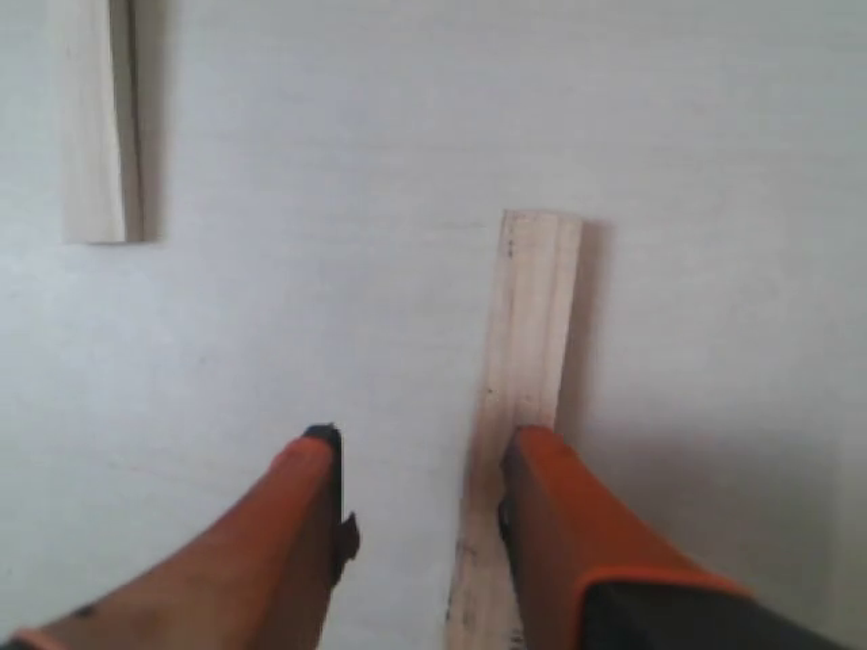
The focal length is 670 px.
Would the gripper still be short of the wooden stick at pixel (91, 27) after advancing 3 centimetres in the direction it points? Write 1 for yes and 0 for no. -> 1
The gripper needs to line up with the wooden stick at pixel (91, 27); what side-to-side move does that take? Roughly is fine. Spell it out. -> Eight centimetres to the left
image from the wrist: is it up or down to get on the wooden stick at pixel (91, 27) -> Up
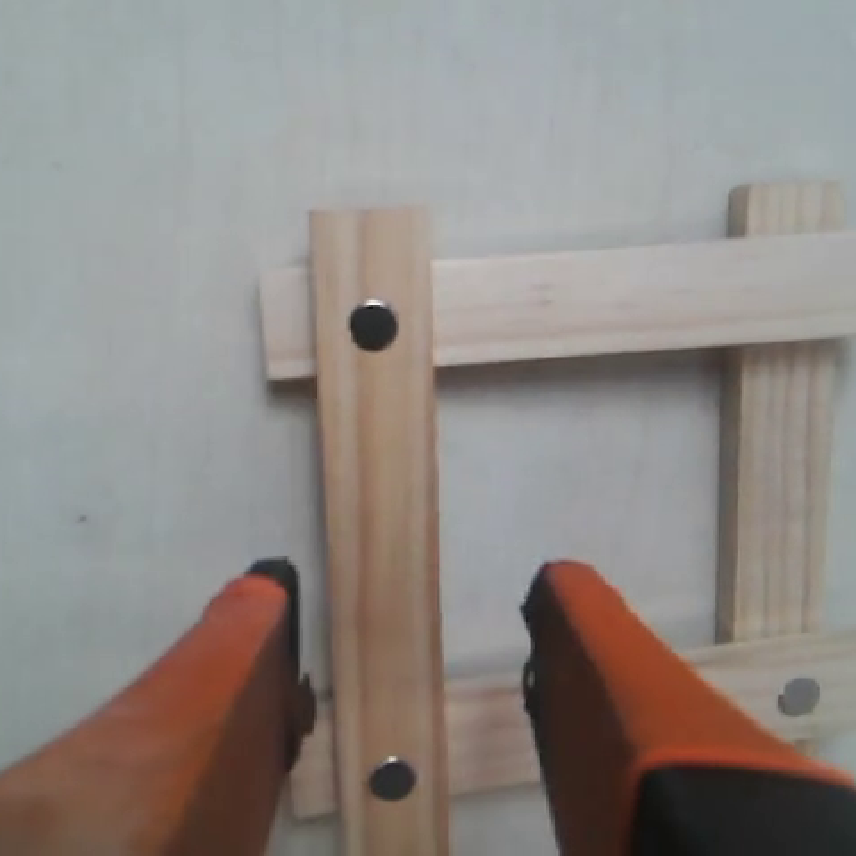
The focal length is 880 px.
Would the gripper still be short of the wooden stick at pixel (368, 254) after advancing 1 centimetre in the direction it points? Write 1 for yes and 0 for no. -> 1
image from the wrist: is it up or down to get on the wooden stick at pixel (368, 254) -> Up
